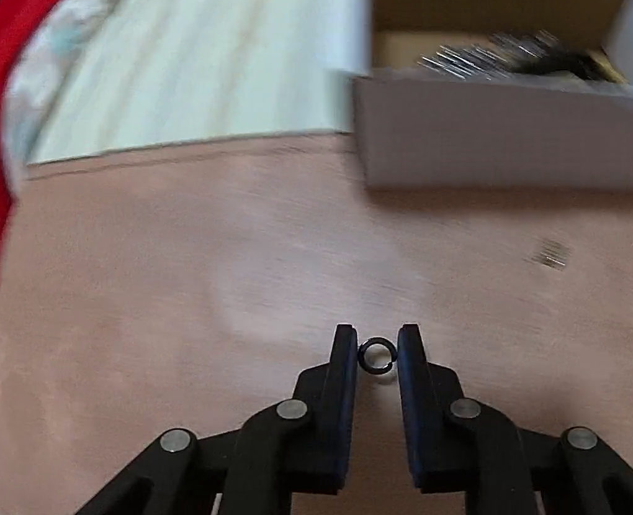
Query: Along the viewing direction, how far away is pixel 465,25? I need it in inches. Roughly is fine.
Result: approximately 7 in
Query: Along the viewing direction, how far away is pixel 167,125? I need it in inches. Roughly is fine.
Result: approximately 8 in
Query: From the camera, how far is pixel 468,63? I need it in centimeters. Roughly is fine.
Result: approximately 18 cm
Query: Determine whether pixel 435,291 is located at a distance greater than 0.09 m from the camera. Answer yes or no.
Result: yes
